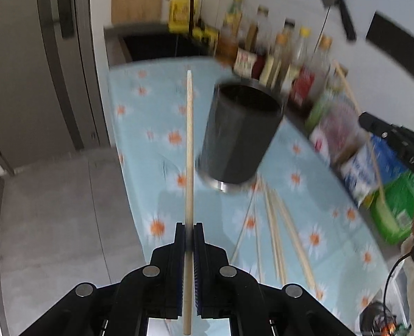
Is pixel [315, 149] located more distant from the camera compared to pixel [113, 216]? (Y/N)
N.
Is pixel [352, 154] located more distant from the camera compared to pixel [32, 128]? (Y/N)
N.
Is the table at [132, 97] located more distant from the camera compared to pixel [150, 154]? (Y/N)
Y.
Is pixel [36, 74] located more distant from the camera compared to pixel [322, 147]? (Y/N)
Y.
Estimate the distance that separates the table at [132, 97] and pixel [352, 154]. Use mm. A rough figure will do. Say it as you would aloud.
Five hundred eighty millimetres.
